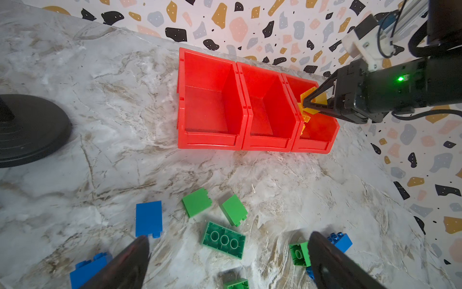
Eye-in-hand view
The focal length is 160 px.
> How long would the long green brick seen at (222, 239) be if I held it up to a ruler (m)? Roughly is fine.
approximately 0.06 metres
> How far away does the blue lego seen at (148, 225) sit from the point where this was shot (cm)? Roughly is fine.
approximately 21 centimetres
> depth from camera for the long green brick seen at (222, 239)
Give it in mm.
approximately 251 millimetres
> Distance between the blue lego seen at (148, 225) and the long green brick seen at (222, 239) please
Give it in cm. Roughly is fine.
approximately 11 centimetres
